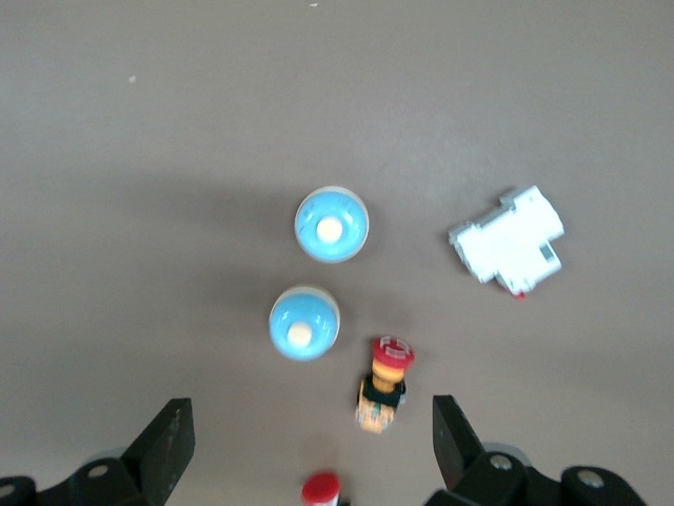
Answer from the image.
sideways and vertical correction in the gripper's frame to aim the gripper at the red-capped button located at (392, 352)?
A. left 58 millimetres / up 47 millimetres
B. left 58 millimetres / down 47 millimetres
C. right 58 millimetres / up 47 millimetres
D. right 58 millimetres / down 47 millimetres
D
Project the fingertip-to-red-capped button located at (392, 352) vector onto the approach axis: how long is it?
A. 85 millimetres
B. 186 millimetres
B
